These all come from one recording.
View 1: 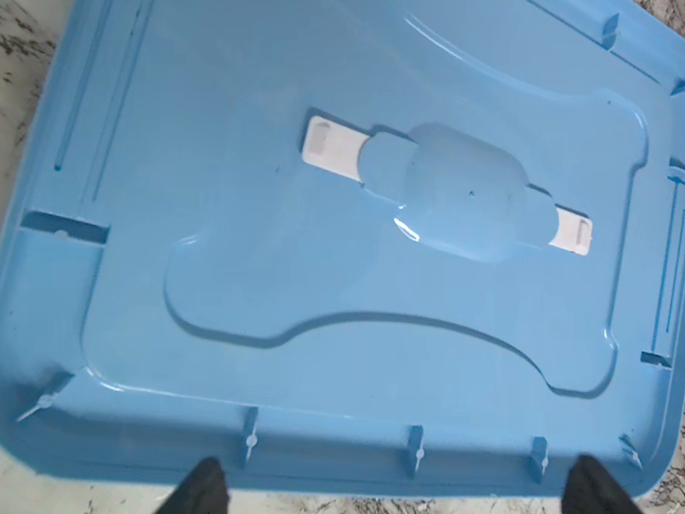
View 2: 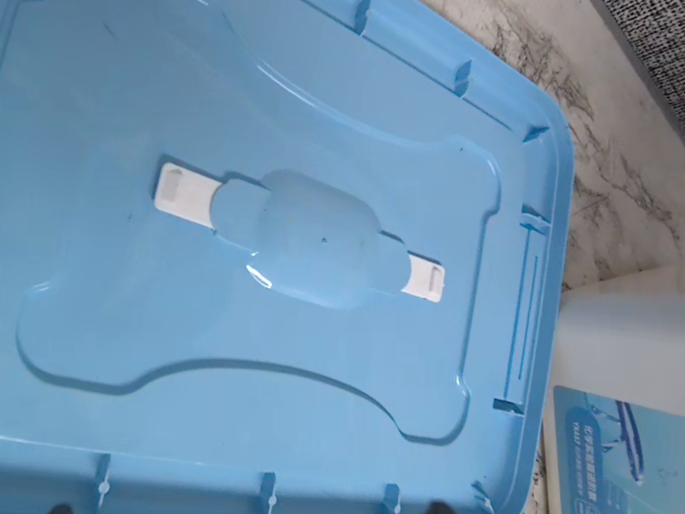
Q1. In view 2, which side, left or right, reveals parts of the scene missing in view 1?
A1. right

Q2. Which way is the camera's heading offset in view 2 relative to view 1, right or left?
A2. right

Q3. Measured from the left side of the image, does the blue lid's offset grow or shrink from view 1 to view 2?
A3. shrink

